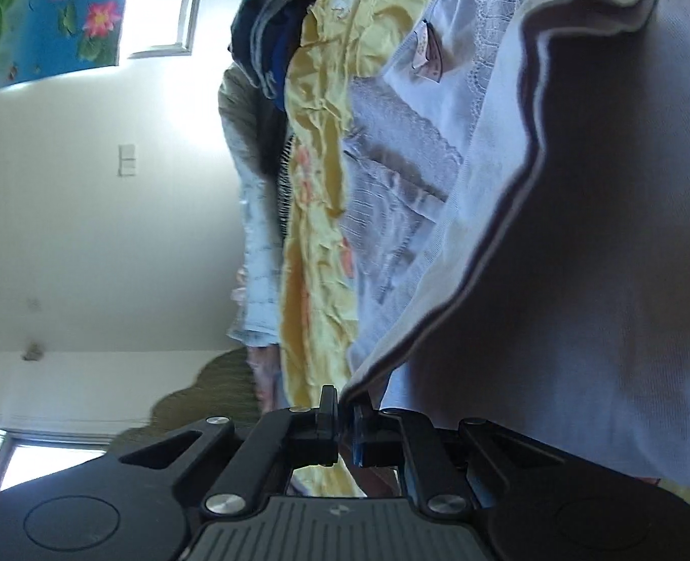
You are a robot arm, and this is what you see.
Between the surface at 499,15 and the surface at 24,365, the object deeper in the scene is the surface at 24,365.
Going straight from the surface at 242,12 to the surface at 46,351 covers 2.54 meters.
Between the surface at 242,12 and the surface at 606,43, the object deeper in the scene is the surface at 242,12.
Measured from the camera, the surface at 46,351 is 1.96 meters away.
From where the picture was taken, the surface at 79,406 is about 1.63 meters away.
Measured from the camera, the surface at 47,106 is 1.44 meters away.
